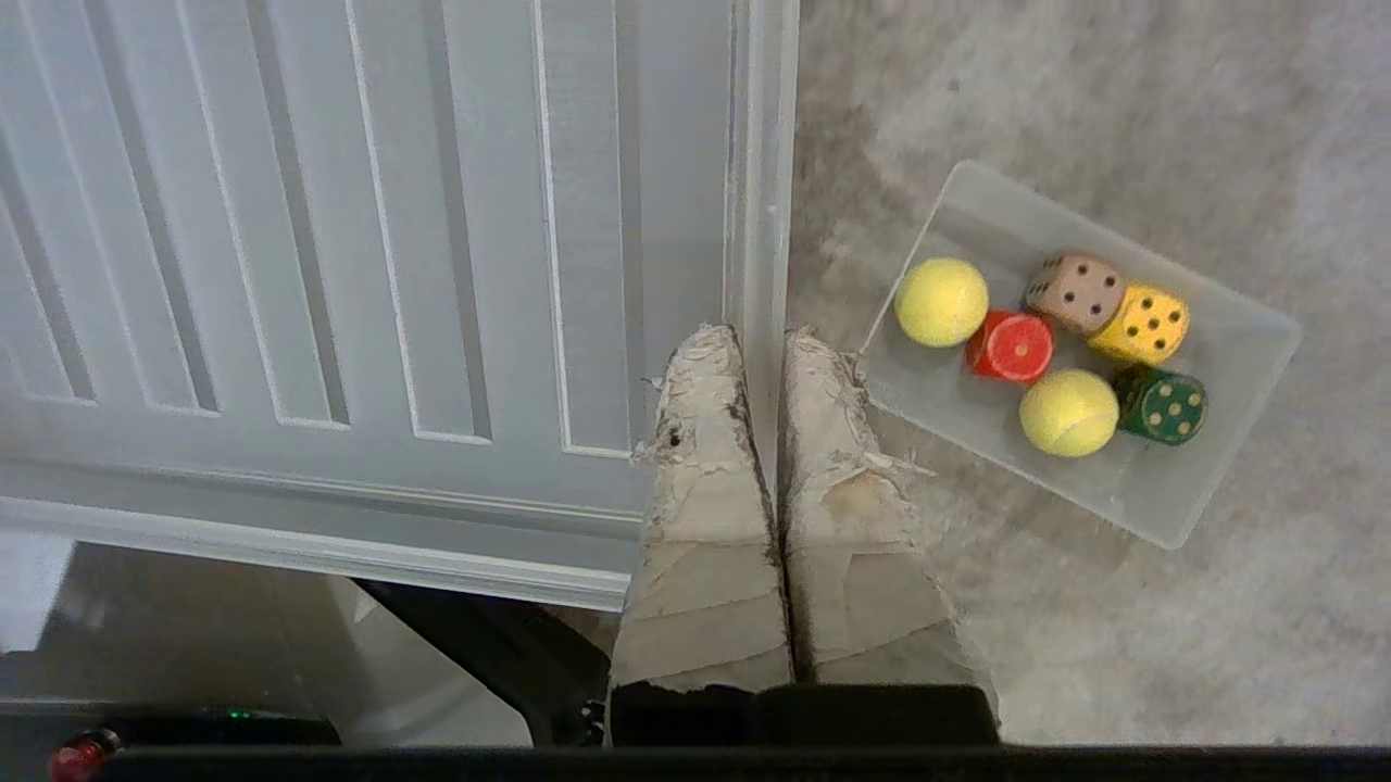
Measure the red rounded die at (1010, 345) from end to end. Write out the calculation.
Physical size ≈ 5.8 cm
Endpoints: (971, 337), (1052, 355)
Size in pixels = √((1052 - 971)² + (355 - 337)²) = 83 px
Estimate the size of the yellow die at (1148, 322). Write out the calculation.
Physical size ≈ 5.5 cm
Endpoints: (1122, 359), (1170, 294)
Size in pixels = √((1170 - 1122)² + (359 - 294)²) = 81 px
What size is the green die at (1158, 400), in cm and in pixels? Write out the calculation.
Physical size ≈ 5.1 cm
Endpoints: (1149, 439), (1166, 370)
Size in pixels = √((1166 - 1149)² + (439 - 370)²) = 71 px
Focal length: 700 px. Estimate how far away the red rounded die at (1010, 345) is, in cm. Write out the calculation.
Depth = focal length × physical size / size in pixels = 700 × 5.8 / 83 = 48.9 cm
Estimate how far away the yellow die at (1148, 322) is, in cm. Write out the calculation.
Depth = focal length × physical size / size in pixels = 700 × 5.5 / 81 = 47.5 cm
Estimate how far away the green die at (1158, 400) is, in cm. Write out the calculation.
Depth = focal length × physical size / size in pixels = 700 × 5.1 / 71 = 50.3 cm
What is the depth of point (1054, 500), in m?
0.562
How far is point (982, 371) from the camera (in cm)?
52.1
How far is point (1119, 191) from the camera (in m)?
0.541
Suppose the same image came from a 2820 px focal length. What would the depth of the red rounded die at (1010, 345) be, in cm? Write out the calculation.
Depth = focal length × physical size / size in pixels = 2820 × 5.8 / 83 = 197.1 cm
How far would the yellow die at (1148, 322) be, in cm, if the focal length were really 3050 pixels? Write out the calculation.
Depth = focal length × physical size / size in pixels = 3050 × 5.5 / 81 = 207.1 cm
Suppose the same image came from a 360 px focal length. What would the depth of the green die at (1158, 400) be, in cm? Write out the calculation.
Depth = focal length × physical size / size in pixels = 360 × 5.1 / 71 = 25.9 cm
